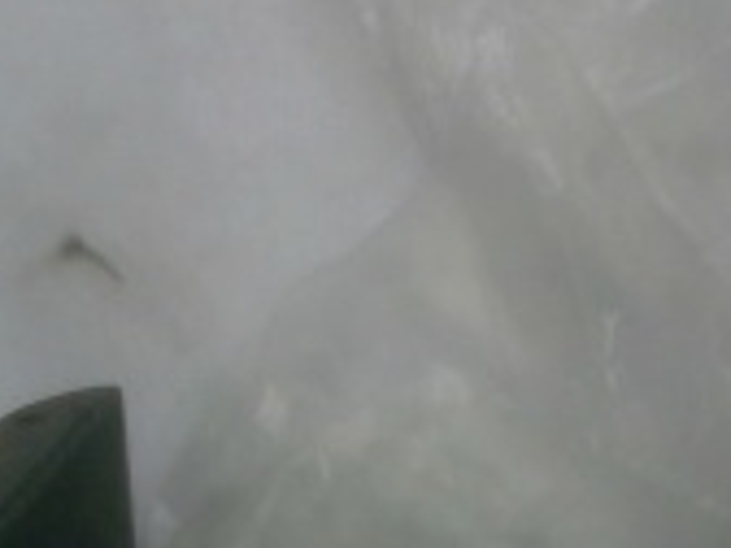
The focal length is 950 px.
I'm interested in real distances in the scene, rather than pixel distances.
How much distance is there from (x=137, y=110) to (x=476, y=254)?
5.3 centimetres

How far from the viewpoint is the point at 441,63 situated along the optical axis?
0.140m

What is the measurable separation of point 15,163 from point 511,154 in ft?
0.227

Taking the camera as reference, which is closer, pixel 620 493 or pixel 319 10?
pixel 620 493

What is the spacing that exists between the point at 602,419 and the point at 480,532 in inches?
0.91

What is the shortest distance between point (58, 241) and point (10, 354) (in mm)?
26

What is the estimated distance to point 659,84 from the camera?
140mm

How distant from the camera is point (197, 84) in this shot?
0.141m

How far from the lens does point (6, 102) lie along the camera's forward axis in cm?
14.0

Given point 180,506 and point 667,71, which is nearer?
point 180,506

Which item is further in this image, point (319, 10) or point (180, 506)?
point (319, 10)

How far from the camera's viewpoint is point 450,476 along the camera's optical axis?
12.1 cm

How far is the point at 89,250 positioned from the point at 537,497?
0.217ft

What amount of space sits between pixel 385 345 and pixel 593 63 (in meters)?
0.052

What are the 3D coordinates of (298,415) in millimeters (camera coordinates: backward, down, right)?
(-126, 19, -9)

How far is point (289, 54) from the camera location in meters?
0.143

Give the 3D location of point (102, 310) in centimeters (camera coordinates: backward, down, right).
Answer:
(-11.4, 0.5, -3.1)

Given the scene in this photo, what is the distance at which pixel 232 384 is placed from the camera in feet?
0.416

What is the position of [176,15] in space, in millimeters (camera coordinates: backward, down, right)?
(-143, -37, -27)

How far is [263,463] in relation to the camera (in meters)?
0.123

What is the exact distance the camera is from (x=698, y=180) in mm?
137
